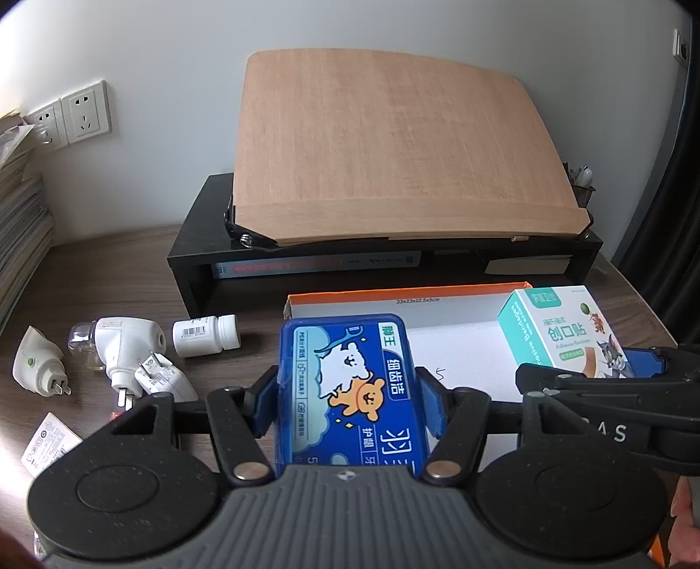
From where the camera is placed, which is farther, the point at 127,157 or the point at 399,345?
the point at 127,157

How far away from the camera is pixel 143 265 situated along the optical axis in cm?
35.3

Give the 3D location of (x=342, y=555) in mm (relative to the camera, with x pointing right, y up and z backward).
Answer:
(-1, -39, -39)

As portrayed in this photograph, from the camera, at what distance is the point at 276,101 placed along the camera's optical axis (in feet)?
0.94

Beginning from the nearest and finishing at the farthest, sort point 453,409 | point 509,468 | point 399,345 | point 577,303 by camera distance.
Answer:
point 509,468 → point 453,409 → point 399,345 → point 577,303

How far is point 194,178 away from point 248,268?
18.8 centimetres

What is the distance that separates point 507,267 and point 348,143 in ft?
0.74

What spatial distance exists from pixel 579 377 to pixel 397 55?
1.319 ft

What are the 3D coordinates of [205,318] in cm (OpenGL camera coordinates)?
(-11.9, -1.6, -25.3)

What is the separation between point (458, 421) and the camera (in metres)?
0.08

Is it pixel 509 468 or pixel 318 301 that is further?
pixel 318 301

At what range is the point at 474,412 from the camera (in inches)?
3.36

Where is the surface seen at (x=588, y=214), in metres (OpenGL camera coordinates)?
(0.277, 0.098, -0.294)

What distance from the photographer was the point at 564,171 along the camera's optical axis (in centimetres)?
32.1

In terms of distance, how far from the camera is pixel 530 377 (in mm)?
152

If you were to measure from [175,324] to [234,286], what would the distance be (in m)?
0.10

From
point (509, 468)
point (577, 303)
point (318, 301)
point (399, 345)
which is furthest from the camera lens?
point (318, 301)

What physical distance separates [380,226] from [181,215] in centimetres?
33.5

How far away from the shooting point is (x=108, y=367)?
0.662 ft

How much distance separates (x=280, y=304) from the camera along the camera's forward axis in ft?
1.03

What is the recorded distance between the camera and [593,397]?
0.330 ft

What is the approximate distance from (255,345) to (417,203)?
0.606 feet

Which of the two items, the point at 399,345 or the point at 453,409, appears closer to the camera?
the point at 453,409
